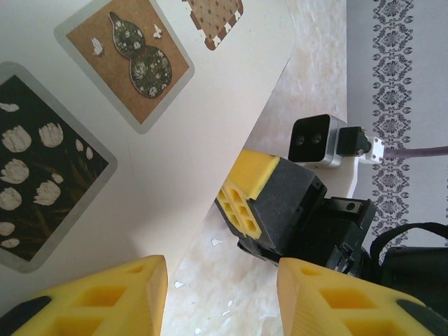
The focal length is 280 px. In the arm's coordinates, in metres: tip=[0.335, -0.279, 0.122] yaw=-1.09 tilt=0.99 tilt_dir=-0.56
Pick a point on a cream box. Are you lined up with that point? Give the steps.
Cream box: at (176, 134)
Where the gripper would land if lowered vertically: (175, 257)
Error right in the image: about -0.001 m
Error up in the image: about 0.048 m
Image right, in the arm's axes = (cos(yaw), sin(yaw)) = (cos(-1.09), sin(-1.09)) = (0.462, -0.887)
Image up, in the arm's axes = (-sin(yaw), cos(yaw)) = (0.887, 0.462)
Move = error right * image right + error up * image up = -0.001 * (0.462, -0.887) + 0.048 * (0.887, 0.462) = (0.042, 0.023) m
New position = tip + move = (0.335, -0.279) + (0.042, 0.023) = (0.377, -0.256) m
Distance to move = sqrt(0.042^2 + 0.023^2) = 0.048 m
Lined up (within 0.02 m)? 0.048 >= 0.02, so no
